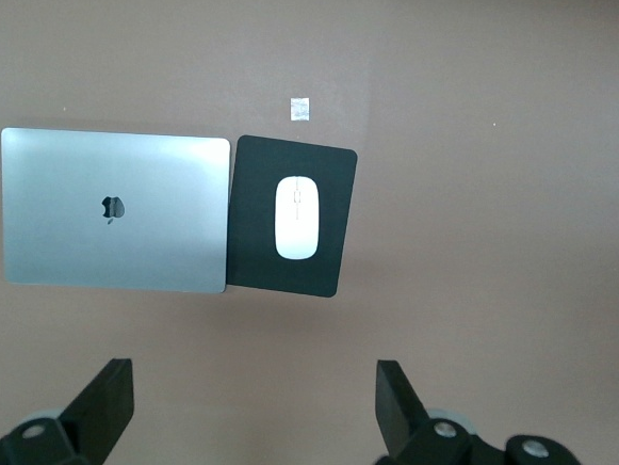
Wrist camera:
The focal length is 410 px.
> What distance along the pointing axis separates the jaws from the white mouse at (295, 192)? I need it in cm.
40.3 cm
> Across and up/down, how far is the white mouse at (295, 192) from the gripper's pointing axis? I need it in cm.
right by 2.9 cm, up by 5.6 cm
